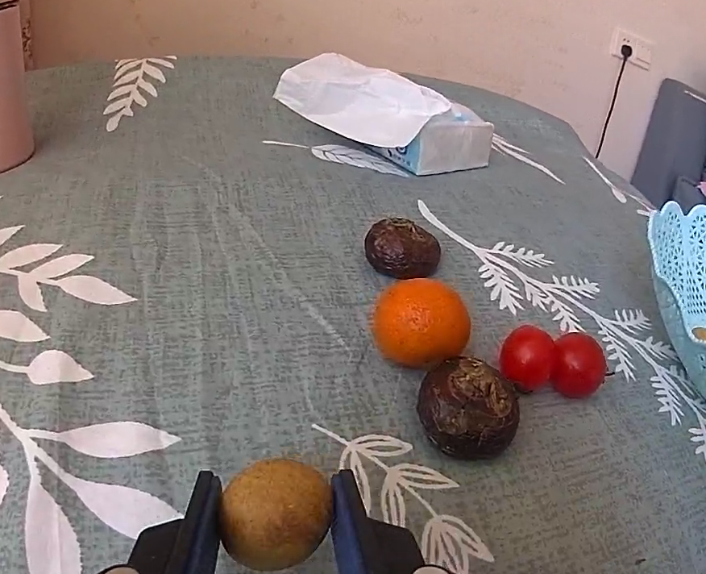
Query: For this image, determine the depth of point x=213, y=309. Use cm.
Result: Somewhere near 21 cm.
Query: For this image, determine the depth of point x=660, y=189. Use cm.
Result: Somewhere near 135 cm.
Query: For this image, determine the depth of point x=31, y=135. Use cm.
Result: Somewhere near 32 cm.
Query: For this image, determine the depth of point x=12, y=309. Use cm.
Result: Somewhere near 19 cm.
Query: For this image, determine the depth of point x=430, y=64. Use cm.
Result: Somewhere near 112 cm.
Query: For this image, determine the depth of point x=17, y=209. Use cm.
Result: Somewhere near 25 cm.
